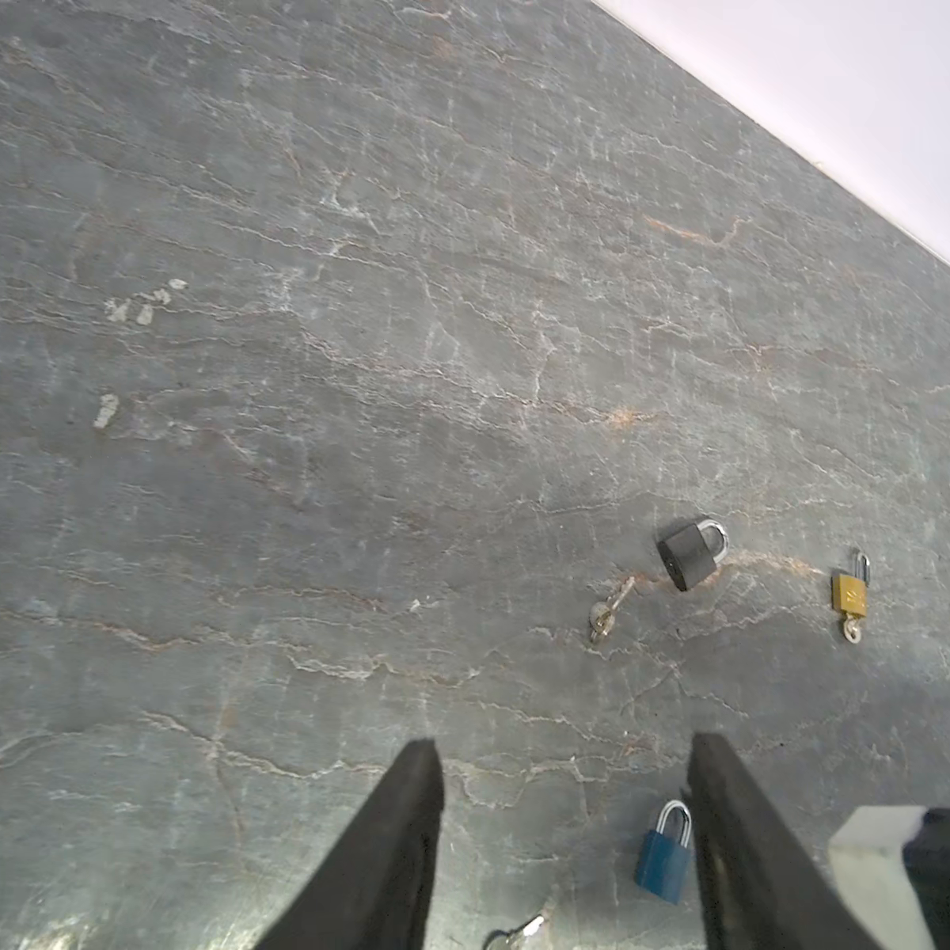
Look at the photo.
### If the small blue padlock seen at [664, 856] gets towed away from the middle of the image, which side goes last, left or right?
Left

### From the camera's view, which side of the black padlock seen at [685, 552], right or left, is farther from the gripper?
Right

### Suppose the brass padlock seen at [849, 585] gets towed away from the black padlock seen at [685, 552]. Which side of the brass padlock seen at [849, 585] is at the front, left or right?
Right

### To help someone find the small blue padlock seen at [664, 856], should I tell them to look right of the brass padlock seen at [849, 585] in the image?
No

